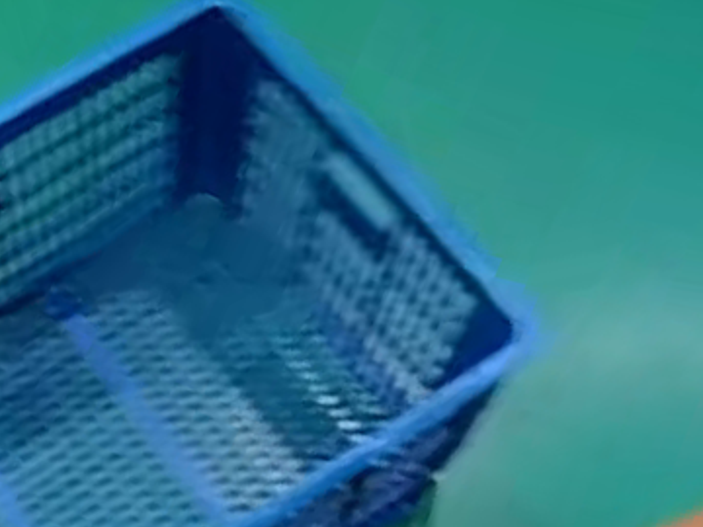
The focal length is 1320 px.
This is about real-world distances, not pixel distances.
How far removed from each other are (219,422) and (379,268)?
22.4 cm

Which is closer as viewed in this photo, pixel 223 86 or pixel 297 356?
pixel 223 86

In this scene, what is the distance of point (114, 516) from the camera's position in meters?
1.146

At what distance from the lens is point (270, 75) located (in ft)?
3.392

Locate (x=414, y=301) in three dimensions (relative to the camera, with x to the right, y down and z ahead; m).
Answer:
(0.049, 0.031, 1.106)

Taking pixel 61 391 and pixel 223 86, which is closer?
pixel 223 86

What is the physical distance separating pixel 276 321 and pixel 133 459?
0.183 metres

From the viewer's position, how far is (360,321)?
3.848ft

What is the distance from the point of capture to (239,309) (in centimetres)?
123.6

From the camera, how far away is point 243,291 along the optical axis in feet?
4.053

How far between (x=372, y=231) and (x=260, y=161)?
0.118m

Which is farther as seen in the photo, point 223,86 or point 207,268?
point 207,268

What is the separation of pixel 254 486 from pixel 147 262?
0.234 meters

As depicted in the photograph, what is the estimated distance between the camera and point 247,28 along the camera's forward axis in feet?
3.325

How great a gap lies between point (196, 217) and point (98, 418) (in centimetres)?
20.9

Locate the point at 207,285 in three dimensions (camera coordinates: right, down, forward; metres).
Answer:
(-0.133, 0.020, 1.241)

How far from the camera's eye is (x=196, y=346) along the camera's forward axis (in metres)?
1.234

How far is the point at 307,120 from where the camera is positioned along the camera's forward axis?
1.049 metres

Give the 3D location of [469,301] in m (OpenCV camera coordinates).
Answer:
(0.086, 0.030, 1.036)

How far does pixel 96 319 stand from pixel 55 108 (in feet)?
0.842

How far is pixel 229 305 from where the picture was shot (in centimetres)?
123.9
